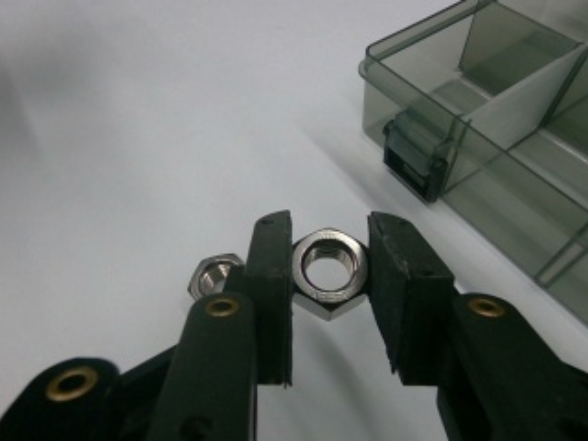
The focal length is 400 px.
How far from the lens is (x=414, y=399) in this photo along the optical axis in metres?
0.122

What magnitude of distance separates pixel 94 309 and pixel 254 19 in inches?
7.55

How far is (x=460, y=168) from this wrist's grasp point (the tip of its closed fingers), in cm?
5.8

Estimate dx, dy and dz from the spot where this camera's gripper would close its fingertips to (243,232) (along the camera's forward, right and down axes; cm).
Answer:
(4.7, -2.9, -0.2)

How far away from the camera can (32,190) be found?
18.1 centimetres

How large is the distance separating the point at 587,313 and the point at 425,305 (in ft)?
0.295

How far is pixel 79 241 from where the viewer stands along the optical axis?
16.3cm

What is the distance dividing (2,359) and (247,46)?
190 mm

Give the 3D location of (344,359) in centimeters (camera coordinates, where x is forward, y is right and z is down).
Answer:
(13.0, 1.7, 4.5)

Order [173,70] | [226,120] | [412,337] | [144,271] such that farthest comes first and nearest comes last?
[173,70]
[226,120]
[144,271]
[412,337]

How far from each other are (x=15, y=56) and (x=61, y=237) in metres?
0.151

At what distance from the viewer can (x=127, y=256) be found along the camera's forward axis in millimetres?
158

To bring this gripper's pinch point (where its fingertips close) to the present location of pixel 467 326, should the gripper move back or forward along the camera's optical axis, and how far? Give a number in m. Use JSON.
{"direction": "back", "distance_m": 0.049}

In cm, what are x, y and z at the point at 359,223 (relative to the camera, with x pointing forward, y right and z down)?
(15.8, 2.6, 0.1)

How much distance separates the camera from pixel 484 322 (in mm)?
64

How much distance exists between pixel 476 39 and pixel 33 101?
0.227 metres

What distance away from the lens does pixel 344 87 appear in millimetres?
204

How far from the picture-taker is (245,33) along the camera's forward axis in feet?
0.777

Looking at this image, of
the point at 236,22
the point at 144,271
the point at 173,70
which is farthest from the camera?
the point at 236,22

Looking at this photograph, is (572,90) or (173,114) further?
(173,114)

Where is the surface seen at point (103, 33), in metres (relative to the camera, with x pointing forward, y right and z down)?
(0.248, -0.119, -0.116)

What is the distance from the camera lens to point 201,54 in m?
0.228

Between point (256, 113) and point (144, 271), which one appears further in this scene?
point (256, 113)

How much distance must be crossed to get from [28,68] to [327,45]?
17.5 centimetres

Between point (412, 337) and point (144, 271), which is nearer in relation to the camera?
point (412, 337)

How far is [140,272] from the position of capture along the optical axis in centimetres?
15.3

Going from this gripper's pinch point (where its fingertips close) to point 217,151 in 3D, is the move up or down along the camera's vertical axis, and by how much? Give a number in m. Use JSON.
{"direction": "up", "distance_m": 0.038}
